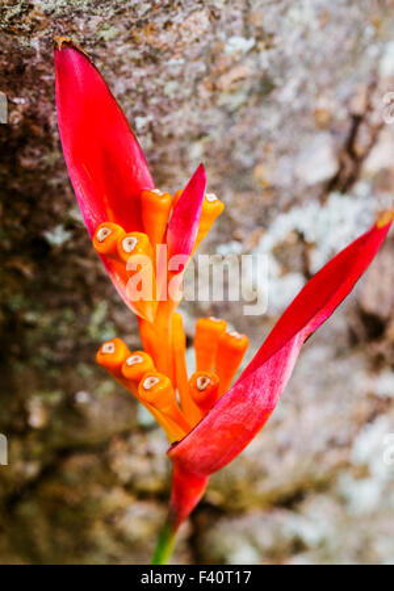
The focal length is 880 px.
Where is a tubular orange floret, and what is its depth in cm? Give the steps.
Location: (183, 369)
Endpoints: (175, 313), (192, 423)
Span in pixels = sqrt((192 - 175)^2 + (423 - 313)^2) = 111 px
Real span: about 3.1 cm
Distance from the camera = focal length * real span / span in pixels = 880 * 3.1 / 111 = 24.6 cm
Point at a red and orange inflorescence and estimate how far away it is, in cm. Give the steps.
Location: (167, 323)
Endpoints: (143, 192), (185, 434)
Span in pixels = sqrt((185 - 143)^2 + (434 - 192)^2) = 246 px
Real span: about 6.7 cm
Distance from the camera = focal length * real span / span in pixels = 880 * 6.7 / 246 = 24.0 cm
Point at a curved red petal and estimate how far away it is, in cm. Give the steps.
Location: (97, 143)
Endpoints: (65, 41), (128, 231)
Span in pixels = sqrt((128 - 65)^2 + (231 - 41)^2) = 200 px
Real span: about 5.4 cm
Distance from the camera = focal length * real span / span in pixels = 880 * 5.4 / 200 = 23.8 cm
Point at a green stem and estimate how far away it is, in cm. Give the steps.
Location: (164, 545)
Endpoints: (158, 564), (170, 523)
Span in pixels = sqrt((170 - 158)^2 + (564 - 523)^2) = 43 px
Real span: about 1.3 cm
Distance from the camera = focal length * real span / span in pixels = 880 * 1.3 / 43 = 26.6 cm
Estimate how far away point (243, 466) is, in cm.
35.3
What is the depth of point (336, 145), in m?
0.32
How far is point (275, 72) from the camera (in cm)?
28.7
